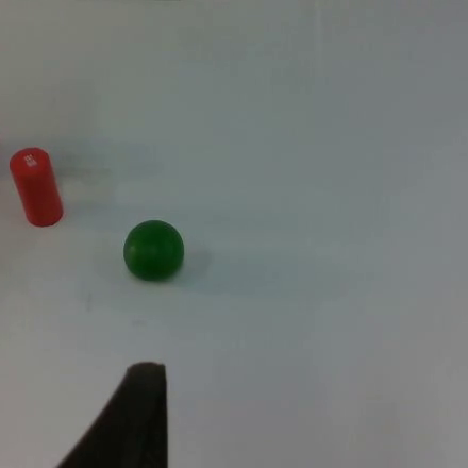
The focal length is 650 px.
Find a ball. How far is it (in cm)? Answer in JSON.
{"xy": [154, 245], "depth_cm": 45.7}
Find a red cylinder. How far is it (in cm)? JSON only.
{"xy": [31, 165], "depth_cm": 46.8}
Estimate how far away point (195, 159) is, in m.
0.560
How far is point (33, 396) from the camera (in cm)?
41.8
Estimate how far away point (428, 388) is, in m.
0.419
